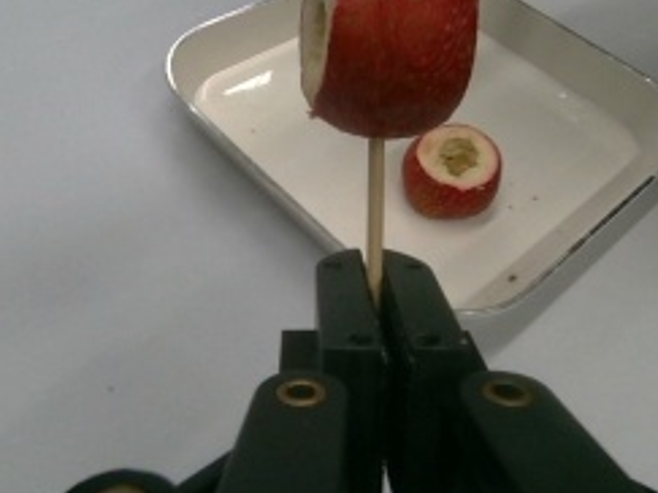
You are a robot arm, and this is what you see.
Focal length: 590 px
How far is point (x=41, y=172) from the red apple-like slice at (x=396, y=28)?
Straight line: 15.6 cm.
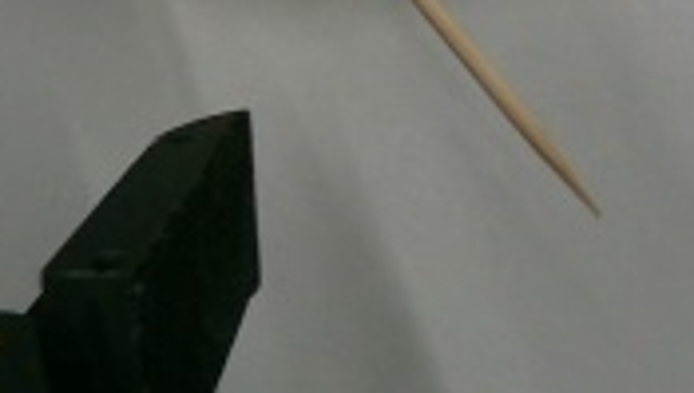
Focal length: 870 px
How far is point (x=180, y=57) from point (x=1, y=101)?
Straight line: 3.1 cm.
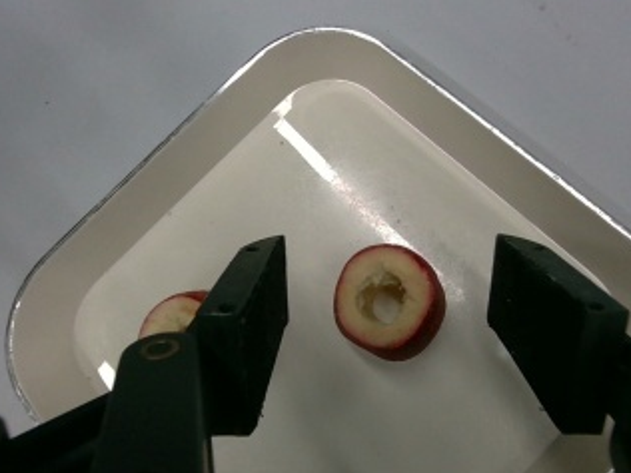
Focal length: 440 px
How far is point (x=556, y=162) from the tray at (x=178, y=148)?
Straight line: 12.0 cm.
